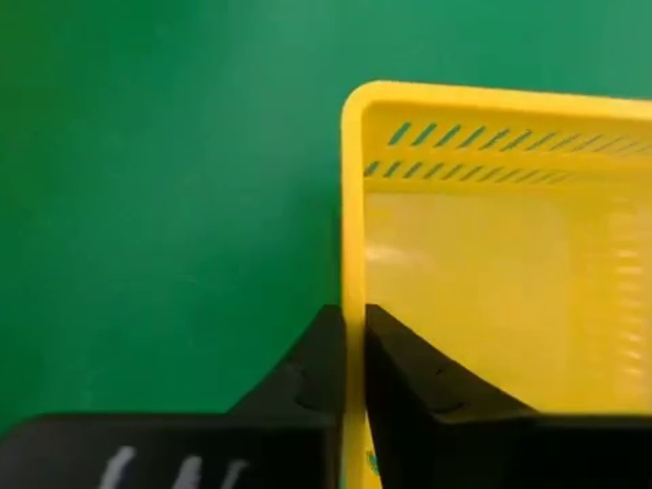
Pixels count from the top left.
Tell me the distance from the viewpoint to the point at (218, 420). Answer in m.
About 0.035 m.

Checking: how far is the point at (515, 367) from my camera right now? Answer in m.
The camera is 0.152 m from the point at (515, 367).

which one is more distant the point at (556, 116) or the point at (459, 296)
It's the point at (459, 296).

So how far away from us is the point at (256, 315) in this picture? Answer in m.
Maybe 0.136 m.

